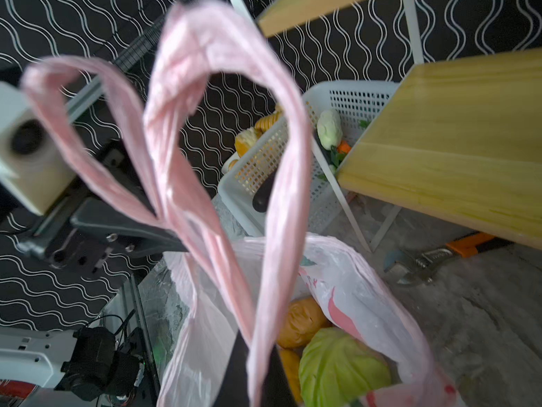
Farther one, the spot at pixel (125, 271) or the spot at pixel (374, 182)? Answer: the spot at pixel (125, 271)
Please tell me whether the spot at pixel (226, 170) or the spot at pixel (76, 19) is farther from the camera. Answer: The spot at pixel (226, 170) sits farther back.
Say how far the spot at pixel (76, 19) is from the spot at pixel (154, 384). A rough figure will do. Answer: It's about 28 inches.
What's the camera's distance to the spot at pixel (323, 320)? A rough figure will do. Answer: The spot at pixel (323, 320) sits about 12 inches away.
